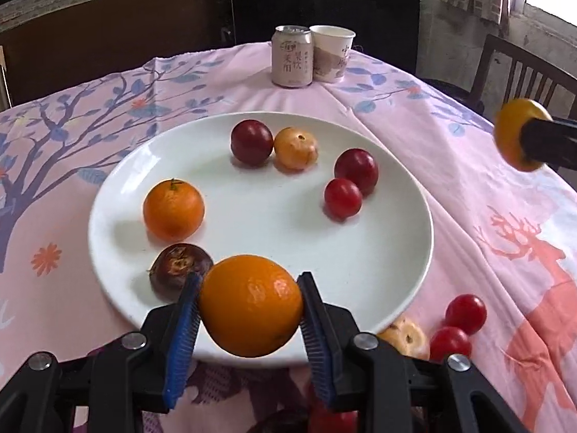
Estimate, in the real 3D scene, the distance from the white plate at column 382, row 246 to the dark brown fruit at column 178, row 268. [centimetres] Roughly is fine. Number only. 15
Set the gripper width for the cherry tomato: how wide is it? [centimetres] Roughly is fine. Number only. 3
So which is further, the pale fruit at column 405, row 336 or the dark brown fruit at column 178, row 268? dark brown fruit
